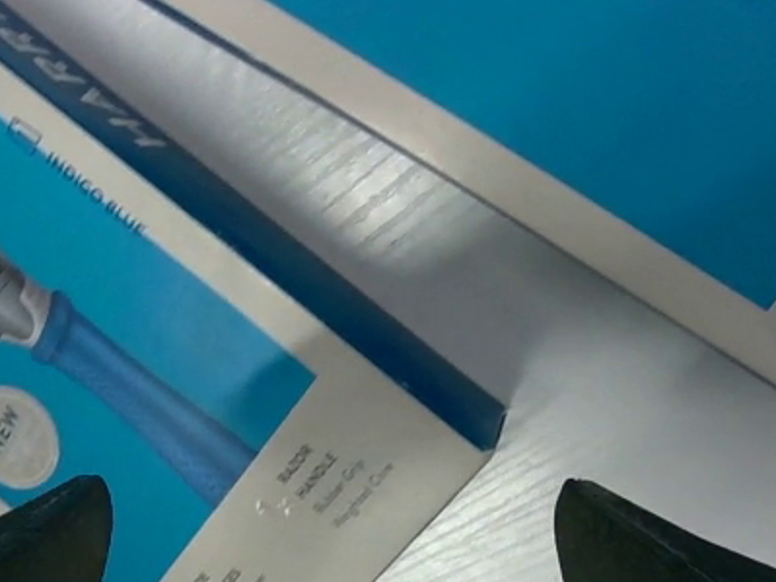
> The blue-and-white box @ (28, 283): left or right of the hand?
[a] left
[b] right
[a] left
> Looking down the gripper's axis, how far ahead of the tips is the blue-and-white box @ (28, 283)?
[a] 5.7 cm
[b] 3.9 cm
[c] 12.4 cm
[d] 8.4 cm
[a] 5.7 cm
